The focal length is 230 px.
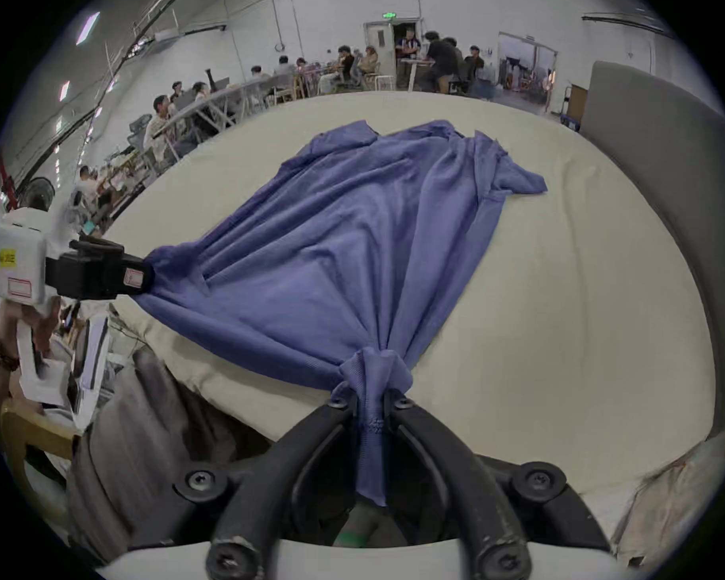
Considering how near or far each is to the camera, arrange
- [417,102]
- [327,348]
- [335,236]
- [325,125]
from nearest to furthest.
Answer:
[327,348]
[335,236]
[325,125]
[417,102]

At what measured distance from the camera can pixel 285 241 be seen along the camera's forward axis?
23.6cm

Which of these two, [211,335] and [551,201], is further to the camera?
[551,201]

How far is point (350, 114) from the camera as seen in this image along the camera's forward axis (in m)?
0.59

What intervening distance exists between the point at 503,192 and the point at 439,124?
23.6 cm

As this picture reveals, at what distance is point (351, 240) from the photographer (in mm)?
223

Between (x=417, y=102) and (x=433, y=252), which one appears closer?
(x=433, y=252)

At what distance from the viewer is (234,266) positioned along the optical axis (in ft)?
0.76

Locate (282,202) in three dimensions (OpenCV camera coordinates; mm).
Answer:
(-109, -120, 282)

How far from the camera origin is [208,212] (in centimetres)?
32.5

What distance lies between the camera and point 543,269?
0.19 meters

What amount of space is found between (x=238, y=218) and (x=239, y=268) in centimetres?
10.1

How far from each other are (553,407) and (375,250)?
0.744 feet

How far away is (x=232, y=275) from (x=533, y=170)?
1.717 ft

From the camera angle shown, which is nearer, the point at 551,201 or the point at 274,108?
the point at 551,201

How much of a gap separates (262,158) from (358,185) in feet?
1.04

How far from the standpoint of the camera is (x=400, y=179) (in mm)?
284

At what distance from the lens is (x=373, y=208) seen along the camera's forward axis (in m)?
0.25

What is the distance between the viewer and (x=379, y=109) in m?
0.61

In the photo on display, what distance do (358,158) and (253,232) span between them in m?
0.19

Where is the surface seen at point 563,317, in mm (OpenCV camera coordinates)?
(196, 27, 162)

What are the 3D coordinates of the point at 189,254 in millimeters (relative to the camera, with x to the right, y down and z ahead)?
(-239, -49, 251)

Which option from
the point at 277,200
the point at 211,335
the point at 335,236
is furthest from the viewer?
the point at 277,200
